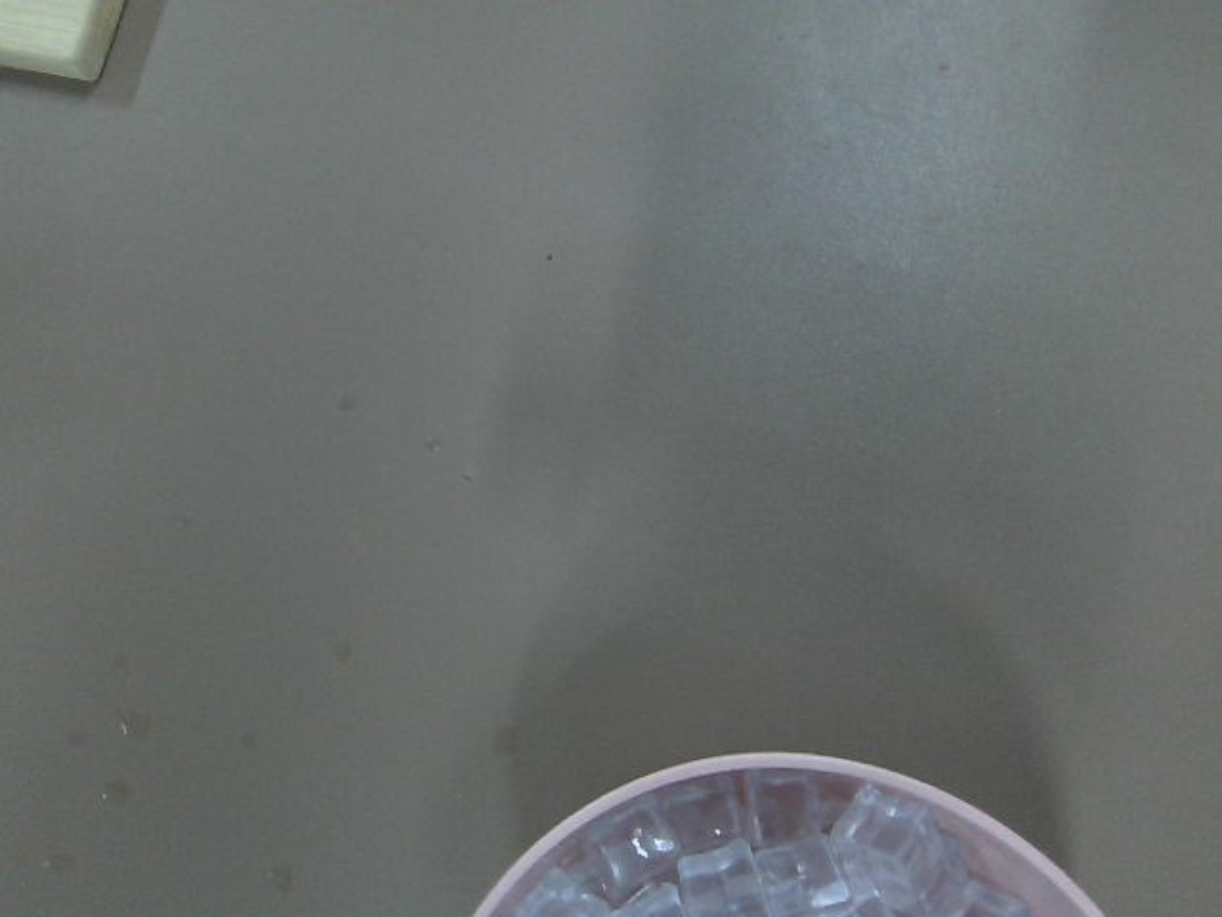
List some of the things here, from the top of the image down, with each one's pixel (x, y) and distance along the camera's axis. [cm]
clear ice cube: [785, 807]; 27.3 cm
clear ice cube: [705, 814]; 27.8 cm
clear ice cube: [631, 847]; 27.3 cm
clear ice cube: [894, 847]; 26.6 cm
pink bowl: [991, 851]; 24.2 cm
clear ice cube: [581, 864]; 27.3 cm
clear ice cube: [802, 877]; 26.6 cm

